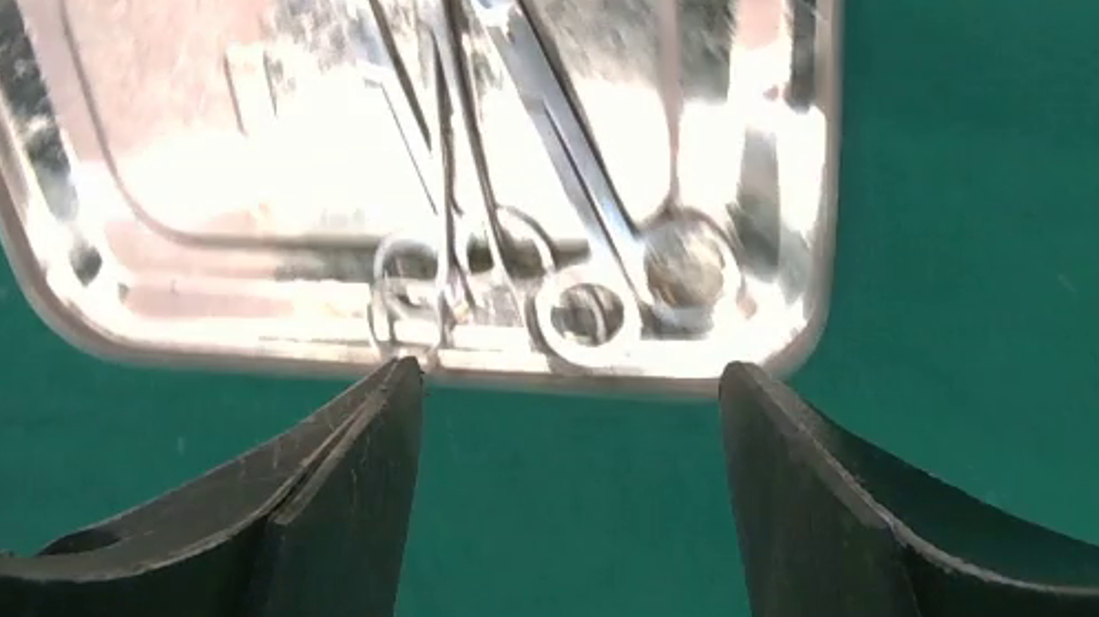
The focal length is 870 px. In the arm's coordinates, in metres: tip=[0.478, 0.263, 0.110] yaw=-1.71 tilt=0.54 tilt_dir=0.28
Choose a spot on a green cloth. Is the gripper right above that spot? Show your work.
Green cloth: at (1049, 335)
Where the gripper would land: (650, 215)
Offset right in the image ≈ 0.102 m
Offset up in the image ≈ -0.025 m
Image right, in the arm's axes = (cos(yaw), sin(yaw)) = (cos(-1.71), sin(-1.71)) = (-0.139, -0.990)
Image up, in the arm's axes = (-sin(yaw), cos(yaw)) = (0.990, -0.139)
Move = offset right × image right + offset up × image up = 0.102 × (-0.139, -0.990) + (-0.025) × (0.990, -0.139) = (-0.039, -0.098) m
Goal = tip + move = (0.478, 0.263) + (-0.039, -0.098) = (0.439, 0.165) m
Length of the move = √((-0.039)² + (-0.098)²) = 0.105 m
Lined up (within 0.02 m)? 0.105 ≥ 0.02, so no
